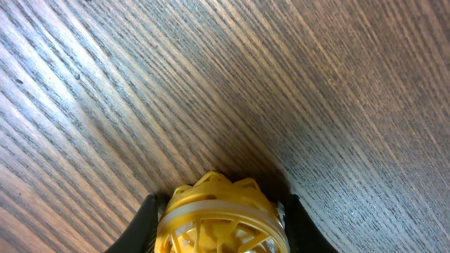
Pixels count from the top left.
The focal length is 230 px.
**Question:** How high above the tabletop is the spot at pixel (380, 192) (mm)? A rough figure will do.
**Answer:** 0 mm

